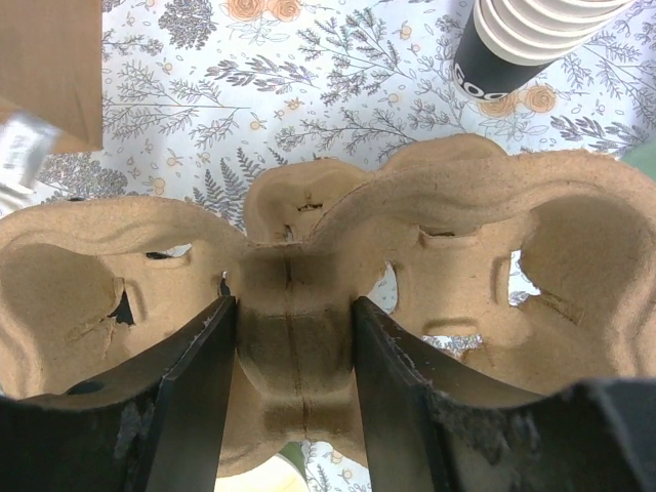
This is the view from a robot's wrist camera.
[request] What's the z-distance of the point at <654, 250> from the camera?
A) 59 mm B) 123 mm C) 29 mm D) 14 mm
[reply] B
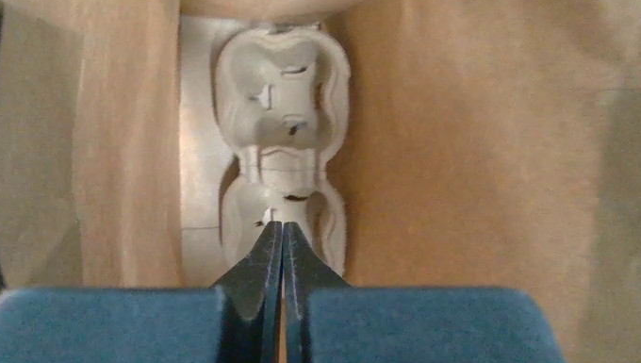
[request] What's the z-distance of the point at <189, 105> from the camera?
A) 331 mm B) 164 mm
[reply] A
